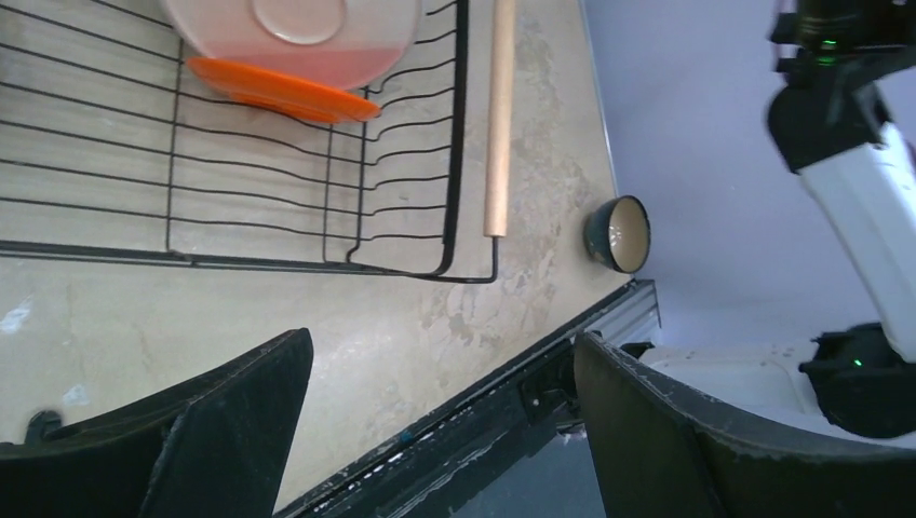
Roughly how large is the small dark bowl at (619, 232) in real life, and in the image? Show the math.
Actual size ≈ 11.9 cm
Edge pixels: (606, 202), (630, 274)
Apparent size = √((630 − 606)² + (274 − 202)²) = 76 px
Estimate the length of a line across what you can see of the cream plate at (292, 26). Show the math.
Actual size ≈ 17.8 cm
Edge pixels: (190, 44), (409, 44)
Apparent size = 409 − 190 = 219 px
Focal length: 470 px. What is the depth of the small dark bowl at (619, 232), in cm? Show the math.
Depth = focal length × actual size / apparent size = 470 × 11.9 / 76 = 73.6 cm
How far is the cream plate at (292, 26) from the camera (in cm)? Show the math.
Depth = focal length × actual size / apparent size = 470 × 17.8 / 219 = 38.2 cm
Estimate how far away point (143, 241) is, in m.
0.380
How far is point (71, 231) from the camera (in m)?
0.351
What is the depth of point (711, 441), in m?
0.067
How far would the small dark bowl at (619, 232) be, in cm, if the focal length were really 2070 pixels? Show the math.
Depth = focal length × actual size / apparent size = 2070 × 11.9 / 76 = 324.1 cm
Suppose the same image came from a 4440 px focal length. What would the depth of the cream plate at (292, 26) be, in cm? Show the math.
Depth = focal length × actual size / apparent size = 4440 × 17.8 / 219 = 360.9 cm
